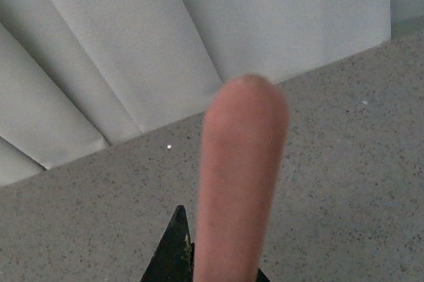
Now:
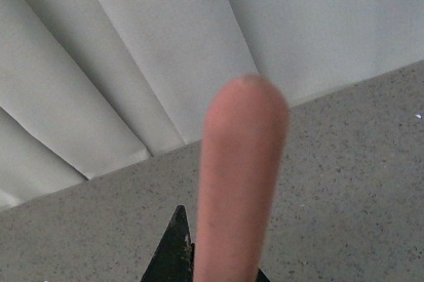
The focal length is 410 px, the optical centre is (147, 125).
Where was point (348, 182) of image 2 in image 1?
[296, 167]
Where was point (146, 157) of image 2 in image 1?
[103, 146]
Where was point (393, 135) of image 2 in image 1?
[340, 122]
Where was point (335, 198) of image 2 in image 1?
[283, 184]
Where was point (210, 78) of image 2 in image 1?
[162, 65]
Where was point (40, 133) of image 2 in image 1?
out of view
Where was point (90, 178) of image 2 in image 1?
[48, 168]
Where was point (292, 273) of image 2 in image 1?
hidden
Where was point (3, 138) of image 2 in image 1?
out of view
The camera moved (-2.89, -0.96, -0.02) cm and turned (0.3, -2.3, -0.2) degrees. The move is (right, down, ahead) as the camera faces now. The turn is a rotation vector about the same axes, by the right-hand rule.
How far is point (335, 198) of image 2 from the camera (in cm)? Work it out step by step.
In image 1: (283, 184)
Lens distortion: small
With the camera's turn undone = (283, 184) rotated by (-0.3, 2.3, 0.2) degrees = (301, 188)
Parallax in x = 301 - 335 = -34 px
Pixels from centre = 301 - 147 = 154 px
Depth = (focal length * move right - pixels from centre * move ahead) / parallax = (410 * (-2.89) - 154 * (-0.02)) / (-34) = (-1184.9 - (-3.08)) / (-34) = -1181.82 / (-34) = 34.8 cm
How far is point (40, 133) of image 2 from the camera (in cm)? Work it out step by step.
In image 1: out of view, so can't triangulate
Depth by eye: about 38.9 cm
